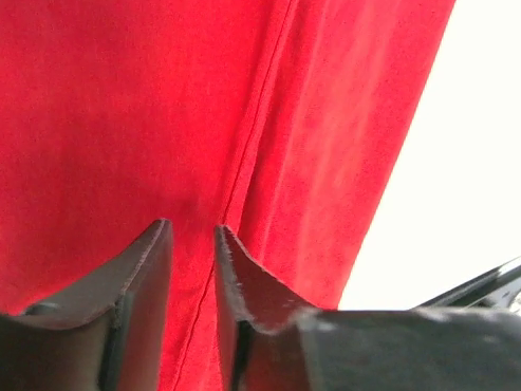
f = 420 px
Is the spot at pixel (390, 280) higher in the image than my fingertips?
No.
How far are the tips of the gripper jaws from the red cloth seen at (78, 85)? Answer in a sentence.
Distance from the claw tips to the red cloth is estimated at 2.5 inches.
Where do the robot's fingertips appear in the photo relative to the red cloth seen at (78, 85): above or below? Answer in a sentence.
The robot's fingertips appear below the red cloth seen at (78, 85) in the photo.
